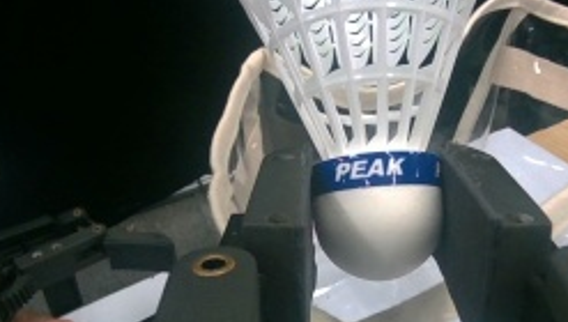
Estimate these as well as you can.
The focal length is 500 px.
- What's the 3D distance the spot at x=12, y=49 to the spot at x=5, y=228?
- approx. 41.7cm
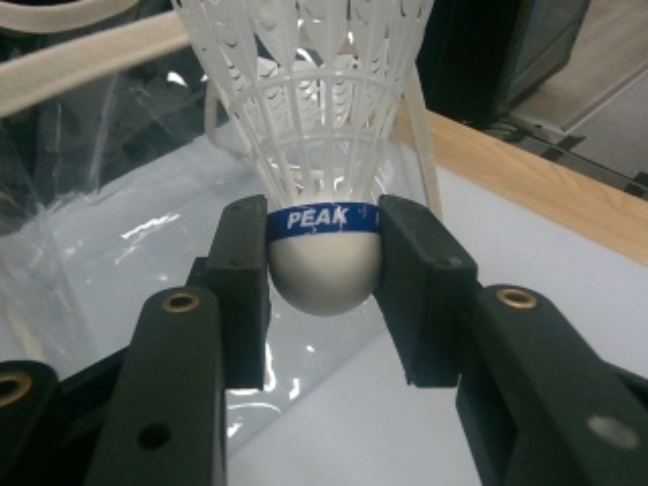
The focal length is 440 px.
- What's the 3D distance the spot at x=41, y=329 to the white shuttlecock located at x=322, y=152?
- approx. 29.4cm
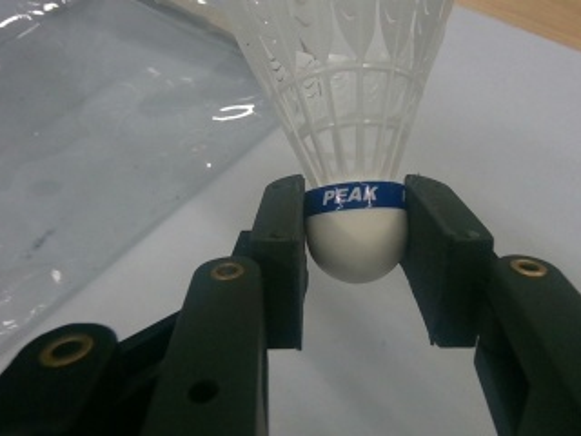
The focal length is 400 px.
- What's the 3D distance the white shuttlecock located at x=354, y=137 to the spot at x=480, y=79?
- approx. 15.2cm
